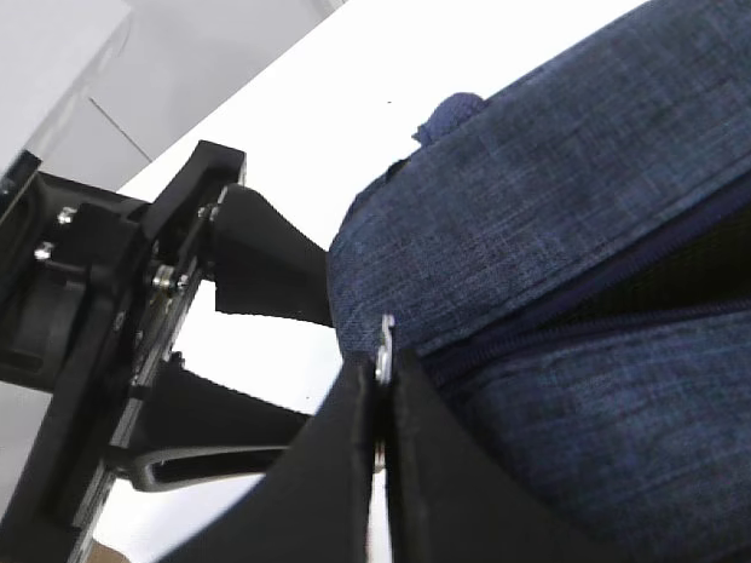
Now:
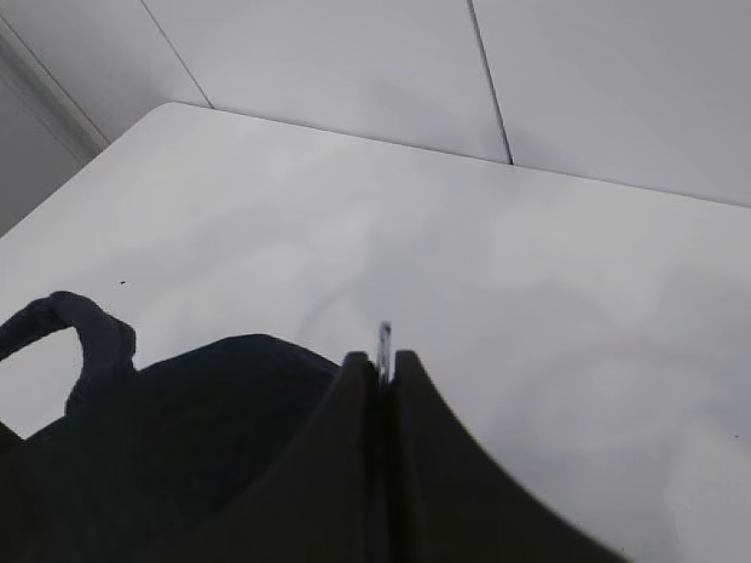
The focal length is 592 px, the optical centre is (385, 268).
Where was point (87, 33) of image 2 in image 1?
out of view
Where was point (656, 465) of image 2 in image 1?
out of view
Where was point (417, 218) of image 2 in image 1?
hidden
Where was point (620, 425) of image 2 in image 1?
out of view
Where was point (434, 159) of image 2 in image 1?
out of view
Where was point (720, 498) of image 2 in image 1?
out of view
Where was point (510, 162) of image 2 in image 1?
out of view
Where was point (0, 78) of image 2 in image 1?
out of view
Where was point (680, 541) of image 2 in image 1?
out of view
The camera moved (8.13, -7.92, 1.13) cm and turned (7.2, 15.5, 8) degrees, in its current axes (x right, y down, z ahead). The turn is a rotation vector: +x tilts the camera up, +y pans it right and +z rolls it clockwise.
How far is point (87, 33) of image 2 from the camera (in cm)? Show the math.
In image 1: out of view, so can't triangulate
Estimated depth ~ 73.8 cm
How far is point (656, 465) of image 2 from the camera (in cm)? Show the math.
In image 1: out of view, so can't triangulate
Estimated depth ~ 28.1 cm
